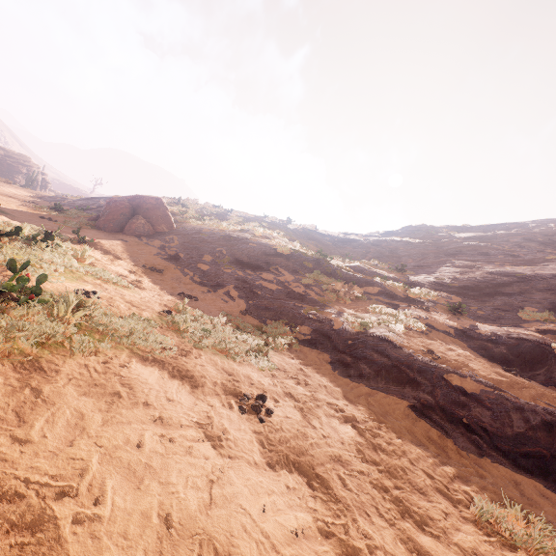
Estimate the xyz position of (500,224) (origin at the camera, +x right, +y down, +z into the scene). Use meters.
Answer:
(23.92, -5.80, 33.88)

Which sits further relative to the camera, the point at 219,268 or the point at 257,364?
the point at 219,268

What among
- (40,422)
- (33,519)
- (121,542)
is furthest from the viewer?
(40,422)

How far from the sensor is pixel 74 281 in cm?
597

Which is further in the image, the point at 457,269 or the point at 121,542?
the point at 457,269

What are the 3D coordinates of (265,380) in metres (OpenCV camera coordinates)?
(-0.20, 1.61, 4.88)

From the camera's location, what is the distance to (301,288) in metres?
11.4

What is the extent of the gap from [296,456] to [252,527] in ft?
4.06

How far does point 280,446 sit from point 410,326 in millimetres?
7024

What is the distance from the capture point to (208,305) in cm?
886

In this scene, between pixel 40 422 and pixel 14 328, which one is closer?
pixel 40 422

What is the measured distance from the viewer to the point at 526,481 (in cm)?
460

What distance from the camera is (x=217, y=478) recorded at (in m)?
2.31

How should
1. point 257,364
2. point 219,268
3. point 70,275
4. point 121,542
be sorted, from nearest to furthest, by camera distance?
point 121,542 → point 257,364 → point 70,275 → point 219,268

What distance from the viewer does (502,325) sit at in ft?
34.7

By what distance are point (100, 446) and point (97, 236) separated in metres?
13.4

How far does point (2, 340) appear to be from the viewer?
2635mm

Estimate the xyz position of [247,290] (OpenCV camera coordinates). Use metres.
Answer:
(-1.08, 0.41, 10.73)

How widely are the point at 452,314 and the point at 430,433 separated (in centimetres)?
743

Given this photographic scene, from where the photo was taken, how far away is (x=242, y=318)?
8651 millimetres

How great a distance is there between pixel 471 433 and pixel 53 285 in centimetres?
750

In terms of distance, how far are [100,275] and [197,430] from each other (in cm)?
587

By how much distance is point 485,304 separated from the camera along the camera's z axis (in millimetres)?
12533
